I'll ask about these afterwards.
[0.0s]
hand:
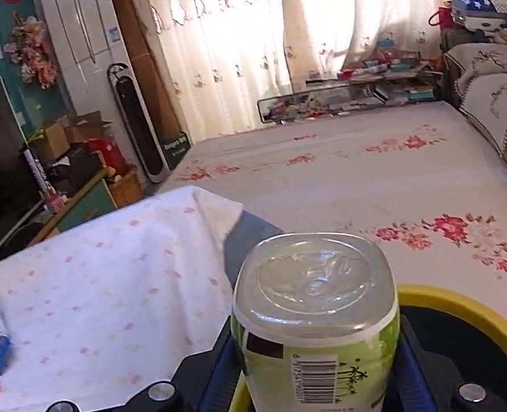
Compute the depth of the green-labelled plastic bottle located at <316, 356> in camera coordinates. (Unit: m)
0.09 m
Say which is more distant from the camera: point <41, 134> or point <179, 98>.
point <179, 98>
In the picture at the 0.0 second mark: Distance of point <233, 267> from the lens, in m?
0.43 m
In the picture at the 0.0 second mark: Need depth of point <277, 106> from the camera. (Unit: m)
2.45 m
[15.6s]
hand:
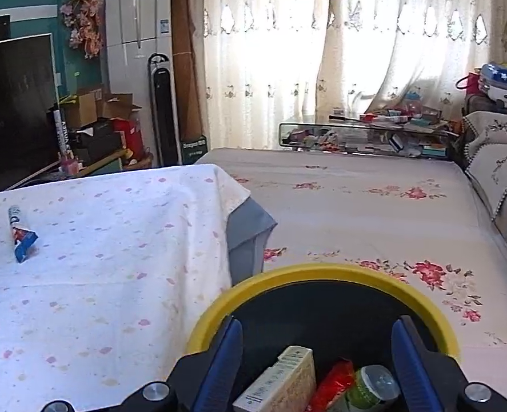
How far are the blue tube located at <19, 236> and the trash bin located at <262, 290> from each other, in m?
0.30 m
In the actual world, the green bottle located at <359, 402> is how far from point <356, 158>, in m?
2.07 m
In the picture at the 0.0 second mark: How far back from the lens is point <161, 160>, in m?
2.52 m
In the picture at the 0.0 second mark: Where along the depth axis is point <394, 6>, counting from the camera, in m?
2.10 m
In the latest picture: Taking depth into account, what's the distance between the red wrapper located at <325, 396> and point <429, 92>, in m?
2.63 m
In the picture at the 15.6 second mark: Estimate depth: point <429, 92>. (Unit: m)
2.37 m
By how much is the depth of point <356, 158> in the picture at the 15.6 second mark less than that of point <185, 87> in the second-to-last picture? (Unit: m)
0.49 m
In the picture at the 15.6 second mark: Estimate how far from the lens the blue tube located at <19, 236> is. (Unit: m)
0.36 m
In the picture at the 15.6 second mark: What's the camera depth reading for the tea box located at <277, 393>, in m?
0.27 m
